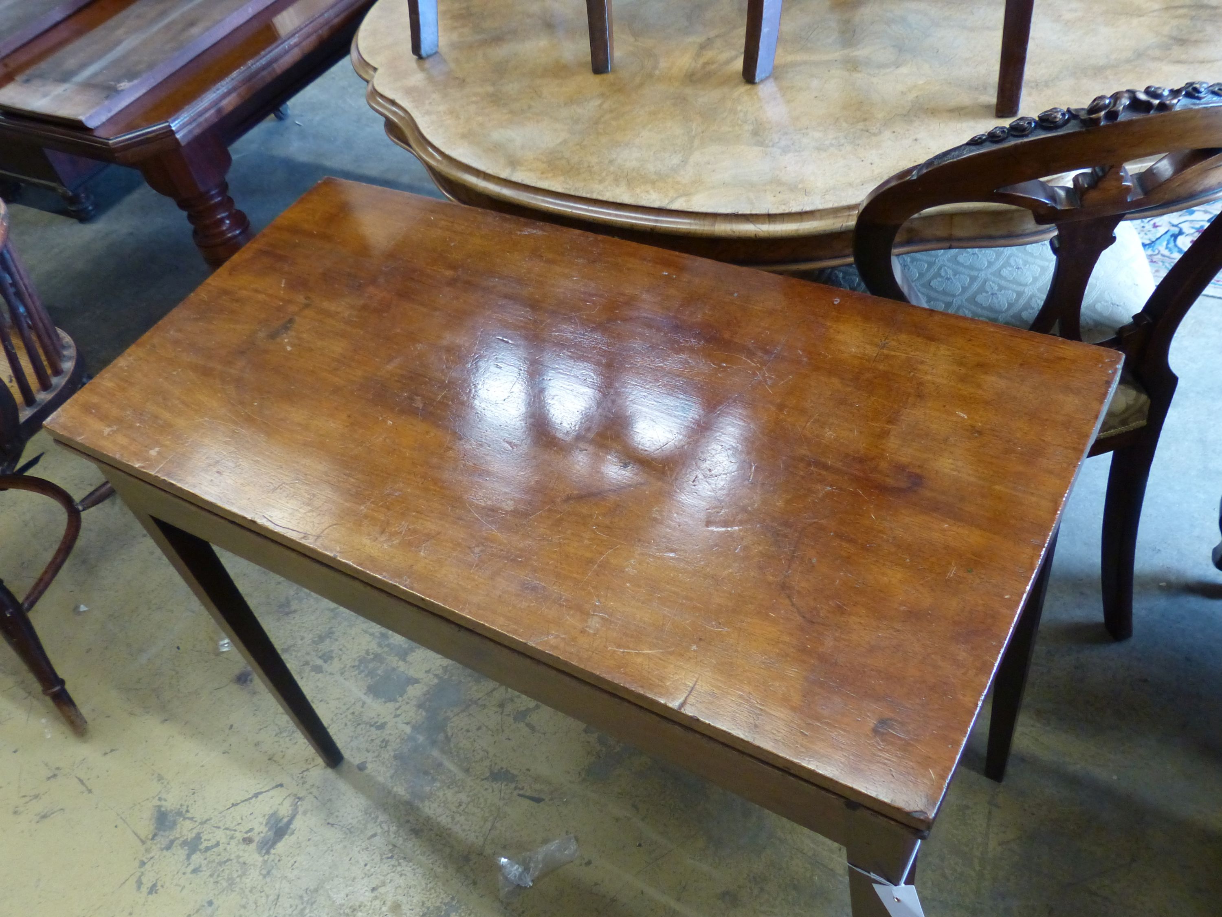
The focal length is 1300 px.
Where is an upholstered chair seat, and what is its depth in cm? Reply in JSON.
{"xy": [1025, 294], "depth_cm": 153.7}
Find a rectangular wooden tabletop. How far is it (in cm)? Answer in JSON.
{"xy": [626, 466], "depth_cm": 123.0}
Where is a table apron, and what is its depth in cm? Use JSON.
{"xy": [552, 688], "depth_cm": 117.0}
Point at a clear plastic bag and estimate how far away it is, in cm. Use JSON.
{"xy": [534, 866], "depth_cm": 170.6}
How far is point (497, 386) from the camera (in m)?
1.31
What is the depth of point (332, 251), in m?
1.48
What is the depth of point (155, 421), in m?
1.33
